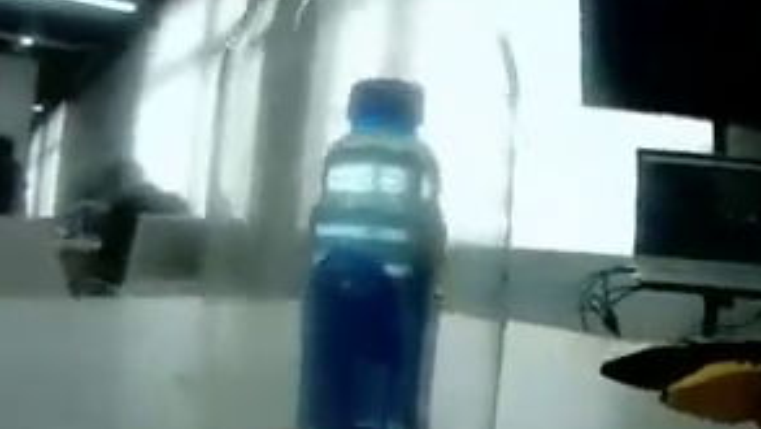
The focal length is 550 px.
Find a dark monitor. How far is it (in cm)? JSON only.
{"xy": [715, 40], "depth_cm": 92.2}
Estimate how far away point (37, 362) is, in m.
0.52
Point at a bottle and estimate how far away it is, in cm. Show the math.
Pixel: (375, 230)
Opposite edges: (307, 282), (433, 292)
Size in the image = sqrt((433 - 307)^2 + (292 - 282)^2) = 126 px
True size ≈ 6.1 cm
Distance = focal length * true size / size in the image = 550 * 6.1 / 126 = 26.6 cm
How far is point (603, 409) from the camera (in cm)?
52.6
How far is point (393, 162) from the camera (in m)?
0.25
